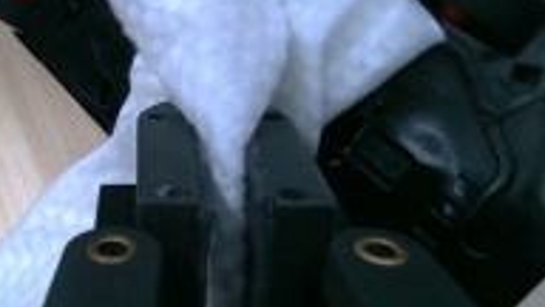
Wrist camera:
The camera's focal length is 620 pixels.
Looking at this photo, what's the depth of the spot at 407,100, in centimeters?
Around 9.6 cm
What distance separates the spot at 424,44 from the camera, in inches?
Around 3.7 in
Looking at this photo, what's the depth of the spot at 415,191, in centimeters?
Around 9.6 cm
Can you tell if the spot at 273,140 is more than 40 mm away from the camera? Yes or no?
Yes
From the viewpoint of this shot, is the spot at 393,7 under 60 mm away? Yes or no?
No
